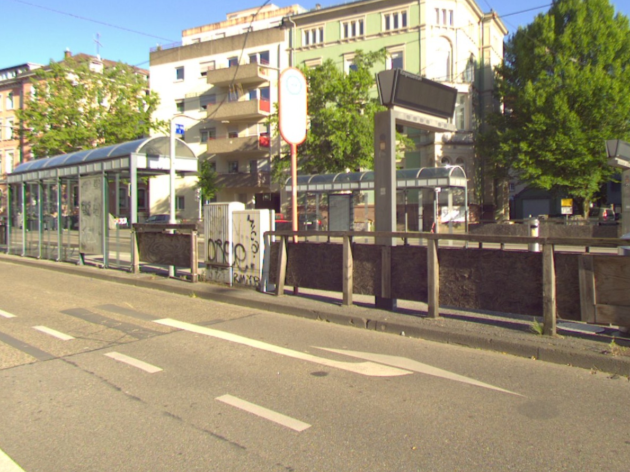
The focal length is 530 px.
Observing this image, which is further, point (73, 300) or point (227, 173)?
point (227, 173)

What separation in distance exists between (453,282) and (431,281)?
274mm

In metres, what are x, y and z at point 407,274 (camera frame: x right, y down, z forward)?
(1.21, 0.48, 6.79)

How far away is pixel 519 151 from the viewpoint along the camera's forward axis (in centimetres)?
3240

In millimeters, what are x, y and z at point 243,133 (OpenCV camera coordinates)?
(-5719, -8087, 42754)

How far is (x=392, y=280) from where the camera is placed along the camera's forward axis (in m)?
6.94

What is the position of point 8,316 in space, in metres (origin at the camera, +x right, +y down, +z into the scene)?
(-4.39, 1.11, 7.99)

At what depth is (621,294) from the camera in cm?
495

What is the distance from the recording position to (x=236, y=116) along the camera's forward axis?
41277 mm

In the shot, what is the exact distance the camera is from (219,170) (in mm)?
44187

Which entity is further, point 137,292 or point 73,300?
point 137,292

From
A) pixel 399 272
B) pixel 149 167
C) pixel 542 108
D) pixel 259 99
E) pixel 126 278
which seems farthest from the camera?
pixel 259 99

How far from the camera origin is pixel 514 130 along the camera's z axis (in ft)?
97.6

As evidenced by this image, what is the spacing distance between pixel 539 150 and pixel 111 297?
25.2m

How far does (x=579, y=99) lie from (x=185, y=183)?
3174 centimetres

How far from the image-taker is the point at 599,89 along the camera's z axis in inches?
1044

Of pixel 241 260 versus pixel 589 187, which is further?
pixel 589 187

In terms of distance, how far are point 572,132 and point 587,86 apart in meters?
2.42

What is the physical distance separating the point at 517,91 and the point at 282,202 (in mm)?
18781

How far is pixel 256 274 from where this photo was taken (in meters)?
8.92

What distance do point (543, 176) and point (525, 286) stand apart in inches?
1039

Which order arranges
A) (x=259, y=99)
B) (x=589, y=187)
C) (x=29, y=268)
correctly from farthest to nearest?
(x=259, y=99), (x=589, y=187), (x=29, y=268)

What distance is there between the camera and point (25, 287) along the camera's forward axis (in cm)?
1099
